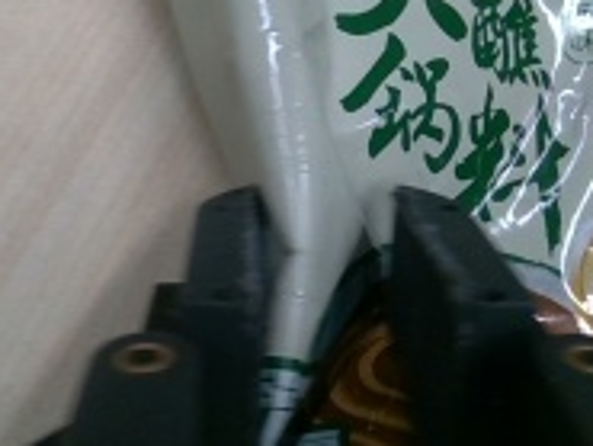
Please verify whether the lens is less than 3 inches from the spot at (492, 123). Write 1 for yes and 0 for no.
0
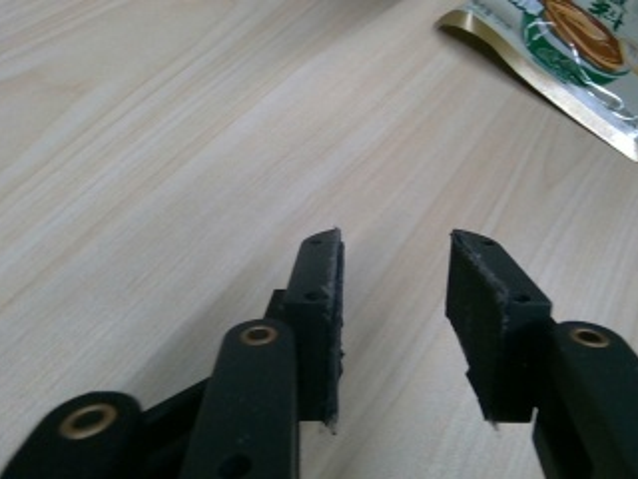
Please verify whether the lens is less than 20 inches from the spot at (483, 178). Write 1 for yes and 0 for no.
1
